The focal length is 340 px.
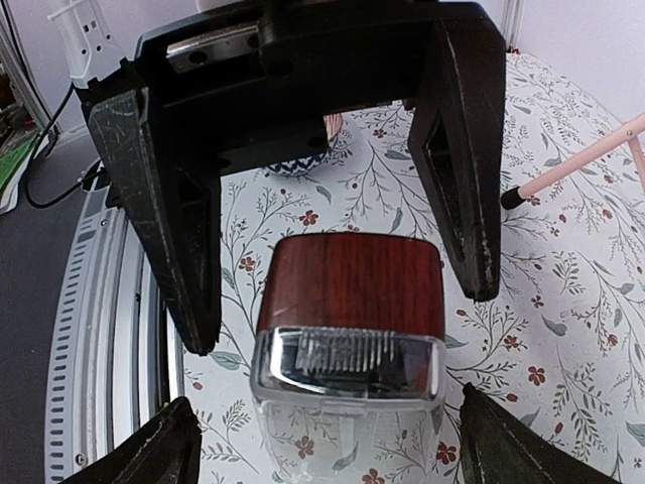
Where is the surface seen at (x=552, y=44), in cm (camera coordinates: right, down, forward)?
(47.4, -40.3, 52.2)

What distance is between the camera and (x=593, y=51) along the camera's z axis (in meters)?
0.429

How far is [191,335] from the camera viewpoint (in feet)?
0.282

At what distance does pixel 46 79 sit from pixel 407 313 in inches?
29.69

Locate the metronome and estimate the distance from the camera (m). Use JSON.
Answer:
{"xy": [348, 291], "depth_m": 0.065}

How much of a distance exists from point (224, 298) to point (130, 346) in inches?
3.98

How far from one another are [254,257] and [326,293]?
263 mm

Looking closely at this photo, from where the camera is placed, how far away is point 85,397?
237mm

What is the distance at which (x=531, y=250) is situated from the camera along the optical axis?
0.963 ft

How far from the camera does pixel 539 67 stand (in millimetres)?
551

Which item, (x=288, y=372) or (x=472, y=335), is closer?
(x=288, y=372)

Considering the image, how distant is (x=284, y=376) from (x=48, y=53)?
0.726 meters

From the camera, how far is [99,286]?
312mm

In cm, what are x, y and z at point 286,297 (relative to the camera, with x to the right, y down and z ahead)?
(-0.7, 1.1, 6.7)

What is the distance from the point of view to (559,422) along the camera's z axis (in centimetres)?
19.5

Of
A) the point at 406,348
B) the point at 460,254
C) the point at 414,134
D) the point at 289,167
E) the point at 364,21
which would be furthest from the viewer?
the point at 289,167

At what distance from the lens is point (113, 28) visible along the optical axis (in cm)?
45.4

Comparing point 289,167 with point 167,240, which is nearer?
point 167,240
